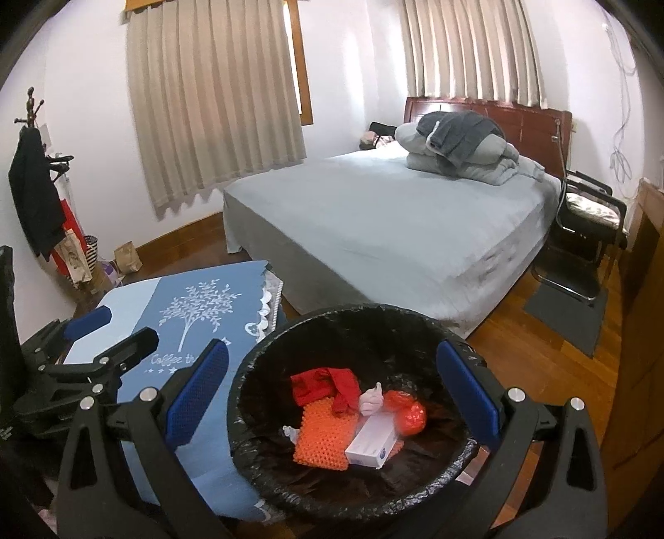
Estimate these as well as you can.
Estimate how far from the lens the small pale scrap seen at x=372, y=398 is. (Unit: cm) It's about 37.5 centimetres away.
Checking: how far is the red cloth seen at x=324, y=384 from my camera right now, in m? The camera is 0.404 metres from the red cloth seen at x=324, y=384.
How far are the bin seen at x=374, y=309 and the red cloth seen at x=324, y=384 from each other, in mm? My estimate is 154 millimetres.
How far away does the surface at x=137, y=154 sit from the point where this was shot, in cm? Roughly 147.3 centimetres.
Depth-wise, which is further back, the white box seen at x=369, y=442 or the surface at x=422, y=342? That would be the surface at x=422, y=342.
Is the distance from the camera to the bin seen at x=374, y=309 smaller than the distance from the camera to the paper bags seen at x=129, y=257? yes
